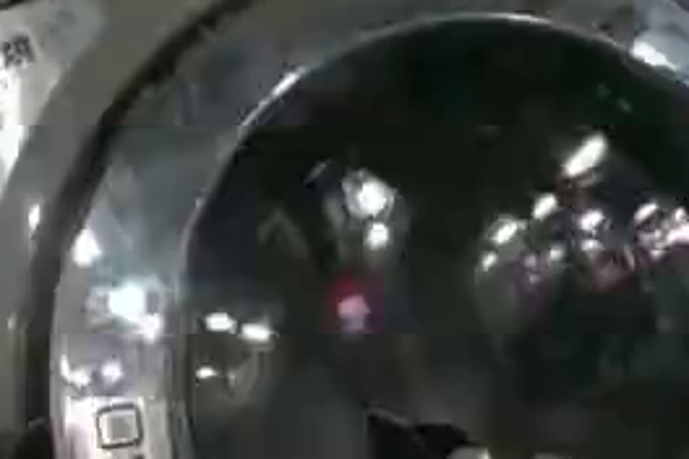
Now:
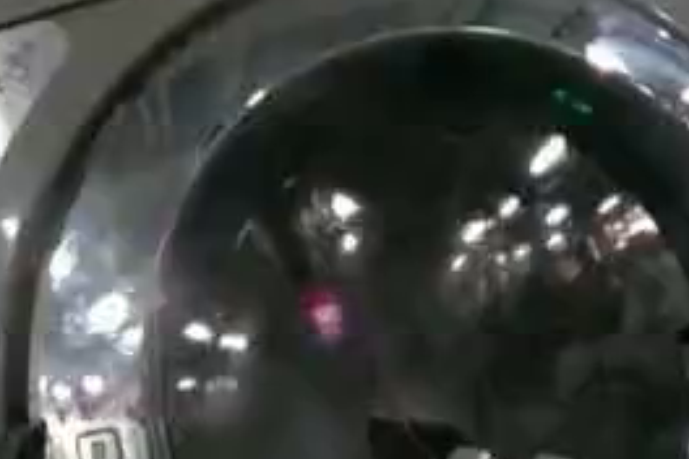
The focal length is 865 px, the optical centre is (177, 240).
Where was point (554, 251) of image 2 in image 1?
[589, 254]
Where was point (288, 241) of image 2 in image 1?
[315, 232]
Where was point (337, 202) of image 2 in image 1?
[367, 193]
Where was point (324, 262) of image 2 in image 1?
[352, 255]
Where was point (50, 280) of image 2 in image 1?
[75, 253]
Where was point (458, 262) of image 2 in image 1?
[488, 261]
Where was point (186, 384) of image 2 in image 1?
[207, 373]
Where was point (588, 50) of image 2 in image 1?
[634, 45]
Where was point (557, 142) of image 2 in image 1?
[597, 140]
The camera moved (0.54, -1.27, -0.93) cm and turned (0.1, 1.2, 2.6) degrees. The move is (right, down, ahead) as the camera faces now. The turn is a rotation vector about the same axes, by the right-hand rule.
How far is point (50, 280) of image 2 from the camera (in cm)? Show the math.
In image 1: (75, 253)
Lens distortion: small
With the camera's turn undone = (75, 253) rotated by (-0.1, -1.2, -2.6) degrees = (57, 260)
Shift in y = 260 − 280 = -20 px
Pixels from centre = 260 − 240 = 20 px
Depth = (focal length × move down − pixels from centre × move ahead) / shift = (865 × (-1.27) − 20 × (-0.93)) / (-20) = (-1098.55 − (-18.6)) / (-20) = -1079.95 / (-20) = 54.0 cm
